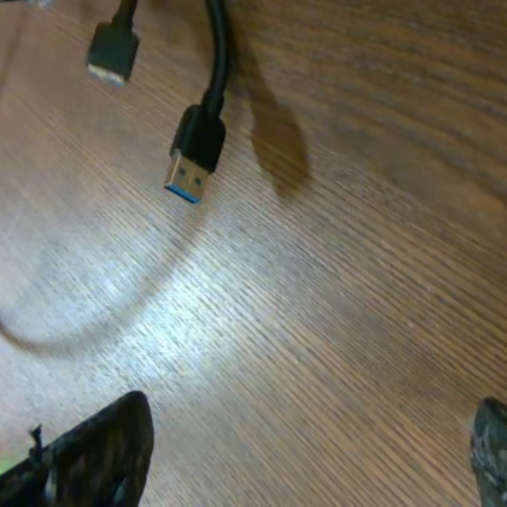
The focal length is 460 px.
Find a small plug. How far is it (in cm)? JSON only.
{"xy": [198, 144], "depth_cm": 16.0}
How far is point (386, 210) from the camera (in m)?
0.141
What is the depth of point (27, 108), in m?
0.261
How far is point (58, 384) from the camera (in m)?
0.224
